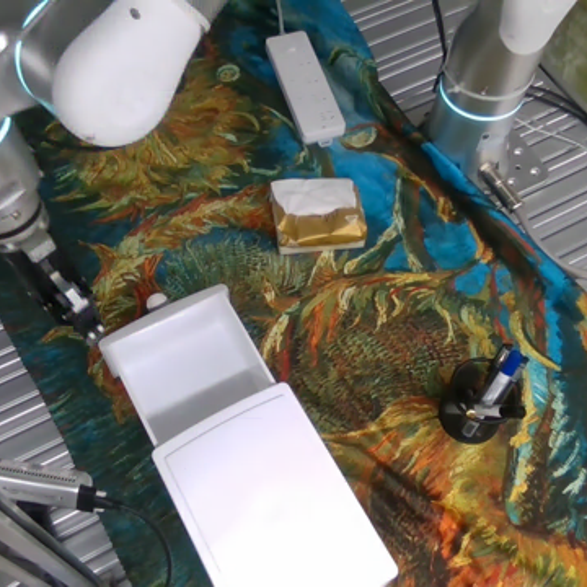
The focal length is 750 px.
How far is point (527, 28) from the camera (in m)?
0.92
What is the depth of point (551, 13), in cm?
91.5
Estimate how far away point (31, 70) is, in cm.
57.3
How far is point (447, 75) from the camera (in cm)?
106.8
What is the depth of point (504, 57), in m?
0.97
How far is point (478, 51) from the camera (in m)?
0.99
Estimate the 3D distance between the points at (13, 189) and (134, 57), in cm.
20.6
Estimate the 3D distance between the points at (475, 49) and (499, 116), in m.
0.12
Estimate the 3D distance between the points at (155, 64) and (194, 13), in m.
0.05
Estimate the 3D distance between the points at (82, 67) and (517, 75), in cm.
66.6
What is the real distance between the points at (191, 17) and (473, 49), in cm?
54.3
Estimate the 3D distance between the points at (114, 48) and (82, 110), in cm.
5.1
